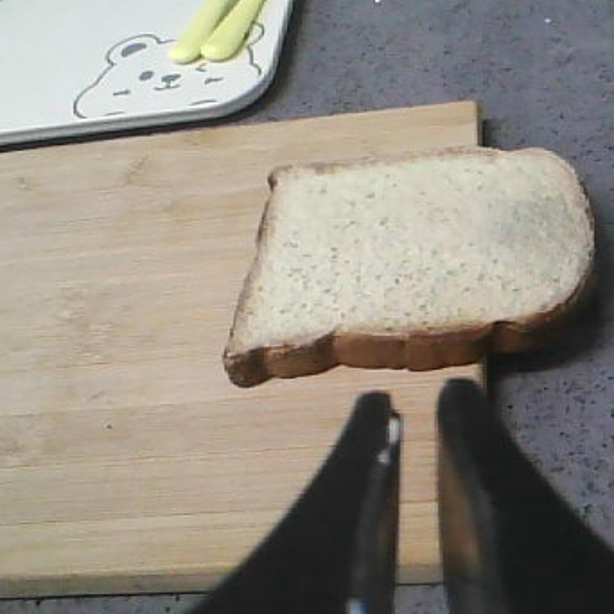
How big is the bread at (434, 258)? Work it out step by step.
Real span ≈ 13.5 cm
Edge pixels: (247, 276), (592, 244)
Apparent span = sqrt((592 - 247)^2 + (276 - 244)^2) = 346 px
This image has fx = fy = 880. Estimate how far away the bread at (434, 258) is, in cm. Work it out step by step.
Depth = focal length * real span / apparent span = 880 * 13.5 / 346 = 34.3 cm
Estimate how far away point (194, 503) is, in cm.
29.8
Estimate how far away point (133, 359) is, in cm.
35.1
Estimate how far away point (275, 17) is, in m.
0.57
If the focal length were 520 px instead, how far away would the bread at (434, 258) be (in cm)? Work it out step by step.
Depth = focal length * real span / apparent span = 520 * 13.5 / 346 = 20.3 cm
